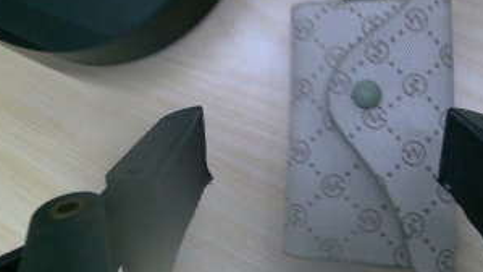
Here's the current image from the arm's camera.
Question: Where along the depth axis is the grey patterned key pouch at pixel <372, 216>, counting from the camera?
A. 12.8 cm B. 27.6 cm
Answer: A.

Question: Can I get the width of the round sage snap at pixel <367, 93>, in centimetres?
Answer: 1.0 cm.

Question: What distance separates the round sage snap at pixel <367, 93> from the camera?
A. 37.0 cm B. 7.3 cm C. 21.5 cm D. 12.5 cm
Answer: D.

